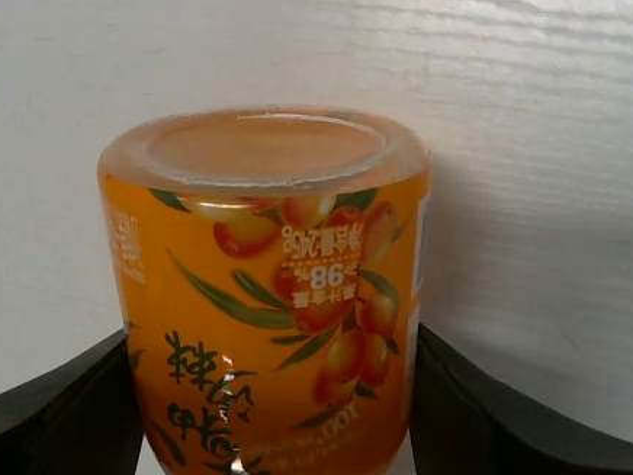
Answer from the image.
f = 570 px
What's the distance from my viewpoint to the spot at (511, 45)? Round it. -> Approximately 13 cm.
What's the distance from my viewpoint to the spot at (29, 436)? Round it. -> Approximately 8 cm.
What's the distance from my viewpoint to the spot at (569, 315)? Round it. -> Approximately 14 cm.
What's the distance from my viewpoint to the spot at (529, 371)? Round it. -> Approximately 14 cm.
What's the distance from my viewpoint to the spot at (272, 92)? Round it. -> Approximately 16 cm.
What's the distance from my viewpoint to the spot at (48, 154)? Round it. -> Approximately 19 cm.
